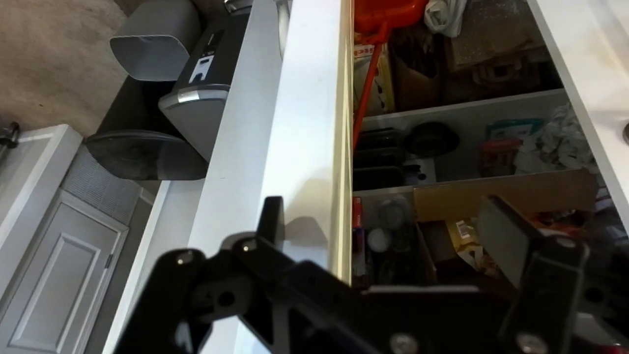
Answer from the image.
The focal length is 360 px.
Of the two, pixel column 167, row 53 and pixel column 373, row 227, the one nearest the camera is pixel column 373, row 227.
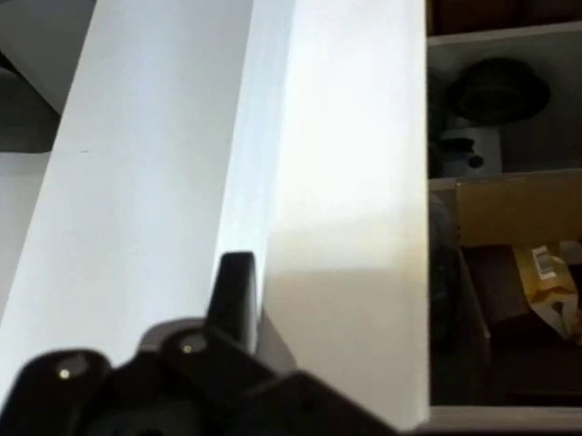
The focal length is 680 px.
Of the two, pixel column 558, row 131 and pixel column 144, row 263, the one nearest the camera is pixel column 144, row 263.
